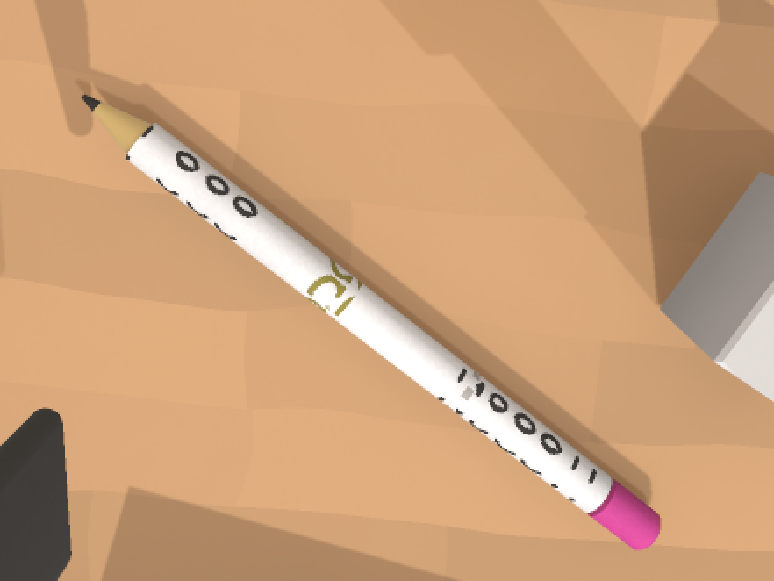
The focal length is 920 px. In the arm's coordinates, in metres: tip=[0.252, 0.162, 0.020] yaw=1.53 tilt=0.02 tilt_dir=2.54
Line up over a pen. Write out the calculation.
Pen: pixel (379, 325)
Going straight down, the gripper lands at: (461, 373)
Error right in the image ≈ -0.014 m
Error up in the image ≈ 0.009 m
Image right, in the arm's axes = (cos(yaw), sin(yaw)) = (cos(1.53), sin(1.53)) = (0.041, 0.999)
Image up, in the arm's axes = (-sin(yaw), cos(yaw)) = (-0.999, 0.041)
Move = error right × image right + error up × image up = -0.014 × (0.041, 0.999) + 0.009 × (-0.999, 0.041) = (-0.010, -0.014) m
New position = tip + move = (0.252, 0.162) + (-0.010, -0.014) = (0.242, 0.148) m
Length of the move = √((-0.010)² + (-0.014)²) = 0.017 m
Lined up before moving (within 0.02 m)? 0.017 < 0.02, so yes
